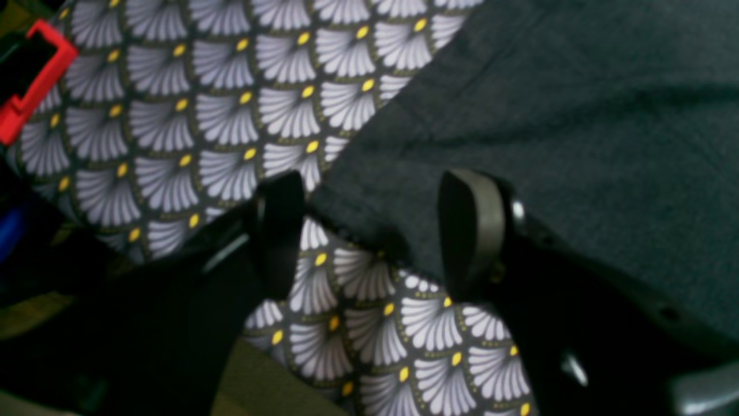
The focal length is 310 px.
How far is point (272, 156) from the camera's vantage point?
147 millimetres

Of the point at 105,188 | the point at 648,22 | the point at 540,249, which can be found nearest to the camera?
the point at 540,249

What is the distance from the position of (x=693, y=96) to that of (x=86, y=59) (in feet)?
0.985

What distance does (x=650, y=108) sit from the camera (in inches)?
6.26

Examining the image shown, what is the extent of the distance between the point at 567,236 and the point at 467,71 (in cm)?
9.4

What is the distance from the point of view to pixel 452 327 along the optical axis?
147 mm

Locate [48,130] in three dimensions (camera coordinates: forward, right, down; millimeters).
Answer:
(140, -149, -37)

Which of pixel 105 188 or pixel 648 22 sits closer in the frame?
pixel 105 188

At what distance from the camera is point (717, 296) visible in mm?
155

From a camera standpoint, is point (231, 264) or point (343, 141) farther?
point (343, 141)

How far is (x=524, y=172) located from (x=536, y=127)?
23mm

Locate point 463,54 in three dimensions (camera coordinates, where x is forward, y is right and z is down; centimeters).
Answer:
(15.5, 4.3, -7.8)

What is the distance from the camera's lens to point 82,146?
0.141 metres

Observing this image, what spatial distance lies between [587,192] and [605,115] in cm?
4.1

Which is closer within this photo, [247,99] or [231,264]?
[231,264]

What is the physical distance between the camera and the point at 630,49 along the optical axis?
6.29 inches

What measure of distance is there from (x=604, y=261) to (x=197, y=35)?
0.225m

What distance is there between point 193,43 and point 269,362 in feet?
0.503

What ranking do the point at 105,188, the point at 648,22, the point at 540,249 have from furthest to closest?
1. the point at 648,22
2. the point at 105,188
3. the point at 540,249

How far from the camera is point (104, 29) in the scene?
14.4cm

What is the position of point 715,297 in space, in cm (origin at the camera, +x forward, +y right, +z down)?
(15.5, 17.2, 4.4)

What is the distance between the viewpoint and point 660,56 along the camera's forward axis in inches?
6.30

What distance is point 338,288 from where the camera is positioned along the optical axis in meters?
0.145
